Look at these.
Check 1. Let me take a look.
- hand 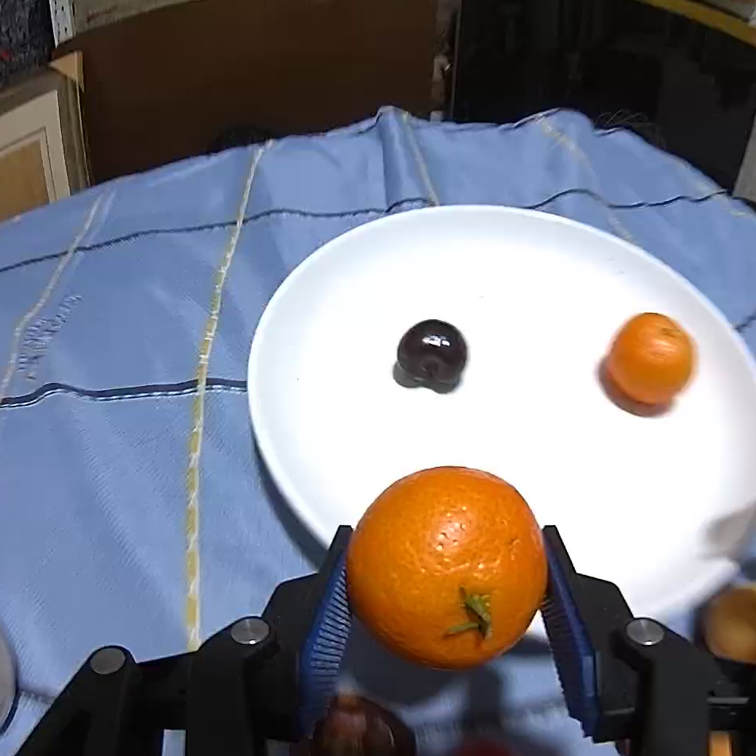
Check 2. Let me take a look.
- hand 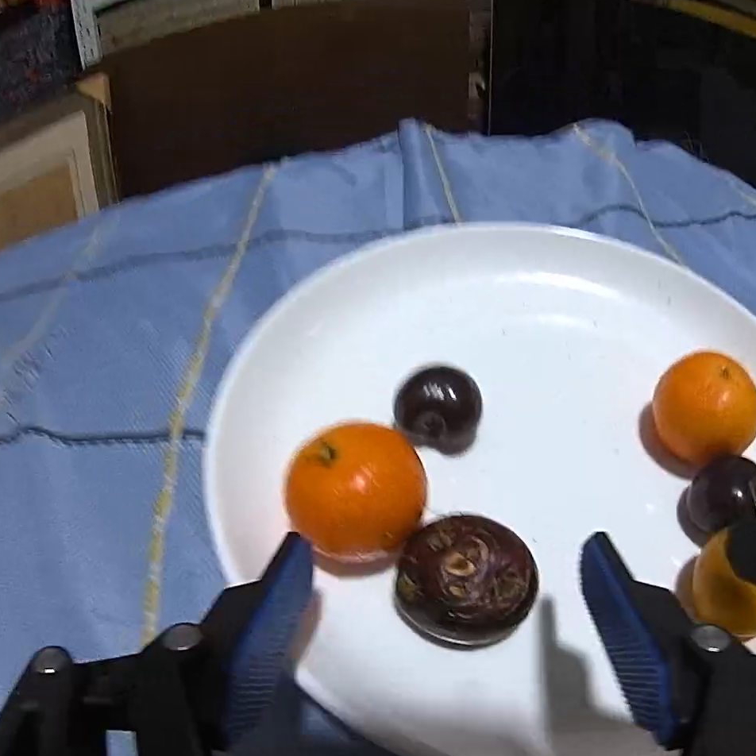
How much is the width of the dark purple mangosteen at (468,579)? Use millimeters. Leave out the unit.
43
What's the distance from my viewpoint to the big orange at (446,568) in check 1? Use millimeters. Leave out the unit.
90
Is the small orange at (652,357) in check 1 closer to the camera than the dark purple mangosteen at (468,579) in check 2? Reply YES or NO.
NO.
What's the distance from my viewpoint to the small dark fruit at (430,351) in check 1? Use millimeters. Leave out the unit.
220
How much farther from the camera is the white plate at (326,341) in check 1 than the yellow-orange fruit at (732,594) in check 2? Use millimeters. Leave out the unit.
114
